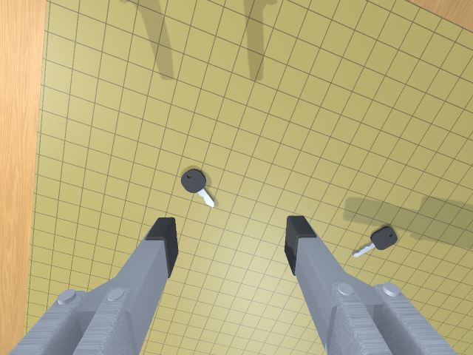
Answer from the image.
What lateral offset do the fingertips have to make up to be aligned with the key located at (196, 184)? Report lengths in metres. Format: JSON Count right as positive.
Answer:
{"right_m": -0.033}
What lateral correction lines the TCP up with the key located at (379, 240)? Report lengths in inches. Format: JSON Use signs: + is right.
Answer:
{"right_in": 6.3}
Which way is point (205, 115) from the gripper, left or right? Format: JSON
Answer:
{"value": "left"}
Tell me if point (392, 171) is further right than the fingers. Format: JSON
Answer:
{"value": true}
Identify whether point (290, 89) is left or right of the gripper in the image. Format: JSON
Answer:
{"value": "right"}
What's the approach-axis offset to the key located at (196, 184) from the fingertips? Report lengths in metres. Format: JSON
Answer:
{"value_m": 0.093}
